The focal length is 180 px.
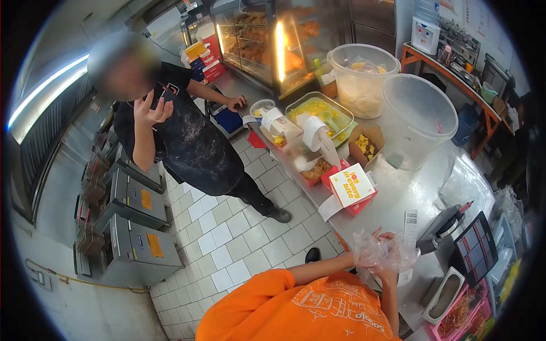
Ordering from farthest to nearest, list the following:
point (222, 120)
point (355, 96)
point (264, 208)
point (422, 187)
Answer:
point (222, 120), point (264, 208), point (355, 96), point (422, 187)

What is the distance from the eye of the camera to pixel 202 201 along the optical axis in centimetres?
172.6

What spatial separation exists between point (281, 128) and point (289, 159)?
13.4 centimetres

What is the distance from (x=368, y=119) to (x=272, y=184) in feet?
3.494

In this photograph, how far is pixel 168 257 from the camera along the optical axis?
1149mm

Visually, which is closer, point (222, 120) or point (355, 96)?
point (355, 96)

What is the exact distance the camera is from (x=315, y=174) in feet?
1.958

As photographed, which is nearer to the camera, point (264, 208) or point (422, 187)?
point (422, 187)

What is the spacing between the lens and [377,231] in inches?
17.18

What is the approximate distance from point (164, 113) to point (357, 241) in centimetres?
53.2

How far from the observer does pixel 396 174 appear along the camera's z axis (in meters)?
0.542

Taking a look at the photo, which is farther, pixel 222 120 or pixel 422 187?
pixel 222 120

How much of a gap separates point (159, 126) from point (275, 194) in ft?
3.713

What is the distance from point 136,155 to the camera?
42.8 cm

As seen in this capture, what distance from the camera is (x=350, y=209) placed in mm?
499

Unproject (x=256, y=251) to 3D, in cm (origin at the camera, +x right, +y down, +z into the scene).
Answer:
(-14.6, 67.0, 132.4)

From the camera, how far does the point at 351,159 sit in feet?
2.076

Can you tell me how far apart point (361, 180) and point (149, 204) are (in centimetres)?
173.7

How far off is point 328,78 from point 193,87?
72.0 centimetres

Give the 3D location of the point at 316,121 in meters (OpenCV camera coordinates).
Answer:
(0.132, -0.155, 0.527)

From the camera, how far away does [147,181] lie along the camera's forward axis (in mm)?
1585

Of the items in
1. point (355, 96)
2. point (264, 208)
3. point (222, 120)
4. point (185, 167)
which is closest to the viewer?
point (355, 96)

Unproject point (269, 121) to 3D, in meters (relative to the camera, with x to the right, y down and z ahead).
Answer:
(-0.021, -0.189, 0.654)
